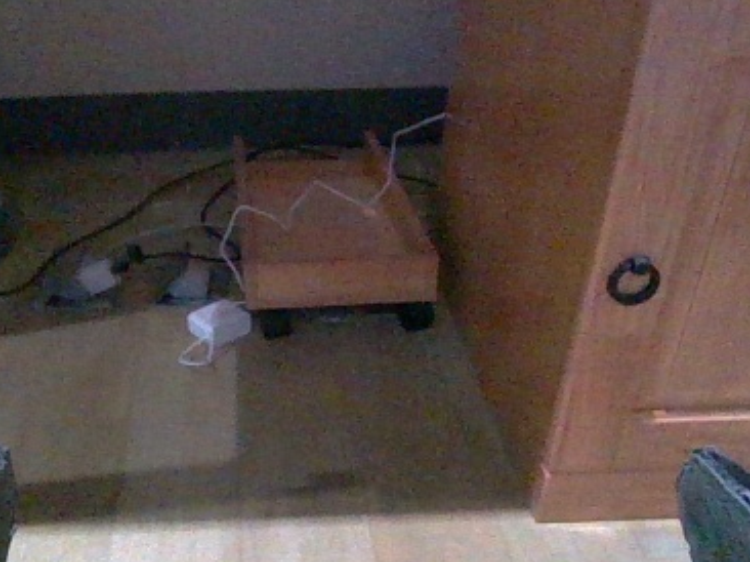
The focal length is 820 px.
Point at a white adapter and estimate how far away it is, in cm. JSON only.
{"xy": [220, 325], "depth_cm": 106.6}
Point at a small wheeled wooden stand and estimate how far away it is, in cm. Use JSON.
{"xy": [343, 265], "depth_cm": 105.1}
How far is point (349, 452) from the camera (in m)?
0.895
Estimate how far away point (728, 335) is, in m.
0.688
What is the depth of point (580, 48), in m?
0.656
